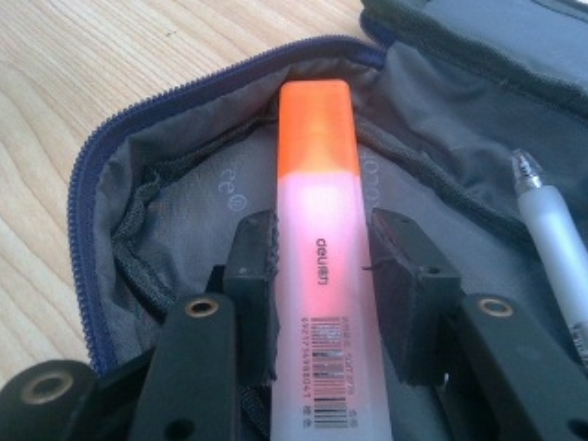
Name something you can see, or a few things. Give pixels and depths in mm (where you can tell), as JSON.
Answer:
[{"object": "orange highlighter", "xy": [320, 248], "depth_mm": 87}, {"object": "clear pen", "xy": [565, 267]}]

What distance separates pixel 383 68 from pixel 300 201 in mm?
82

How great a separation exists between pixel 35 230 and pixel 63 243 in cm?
1.3

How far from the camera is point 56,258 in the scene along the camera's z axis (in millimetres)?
139

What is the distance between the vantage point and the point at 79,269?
0.294 ft

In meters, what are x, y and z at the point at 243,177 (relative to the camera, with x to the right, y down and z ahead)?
(-0.018, -0.015, 0.139)

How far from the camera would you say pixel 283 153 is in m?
0.10

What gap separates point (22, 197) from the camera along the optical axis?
153mm

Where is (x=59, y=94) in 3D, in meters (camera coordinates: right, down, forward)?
(-0.108, -0.058, 0.181)

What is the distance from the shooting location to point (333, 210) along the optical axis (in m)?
0.09

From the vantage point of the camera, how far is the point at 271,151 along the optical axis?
0.477 ft

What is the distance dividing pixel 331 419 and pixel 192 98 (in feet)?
0.31

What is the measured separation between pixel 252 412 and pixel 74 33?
210 mm

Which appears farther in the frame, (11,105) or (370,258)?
(11,105)

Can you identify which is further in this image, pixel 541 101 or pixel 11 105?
pixel 11 105

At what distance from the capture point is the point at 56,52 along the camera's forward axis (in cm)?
19.6

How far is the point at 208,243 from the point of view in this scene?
125mm

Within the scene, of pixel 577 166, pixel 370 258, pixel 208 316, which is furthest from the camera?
pixel 577 166
